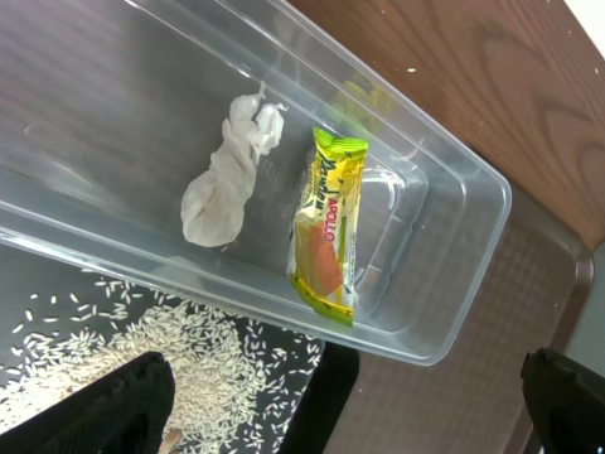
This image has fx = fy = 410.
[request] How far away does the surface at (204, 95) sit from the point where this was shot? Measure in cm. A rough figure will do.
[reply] 27 cm
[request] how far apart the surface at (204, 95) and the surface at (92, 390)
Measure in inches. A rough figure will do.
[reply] 9 in
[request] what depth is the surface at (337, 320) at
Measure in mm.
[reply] 234 mm
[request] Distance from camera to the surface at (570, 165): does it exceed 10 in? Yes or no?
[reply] yes
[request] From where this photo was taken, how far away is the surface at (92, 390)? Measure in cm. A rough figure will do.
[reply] 8 cm
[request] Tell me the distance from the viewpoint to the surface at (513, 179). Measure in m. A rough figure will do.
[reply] 0.40 m
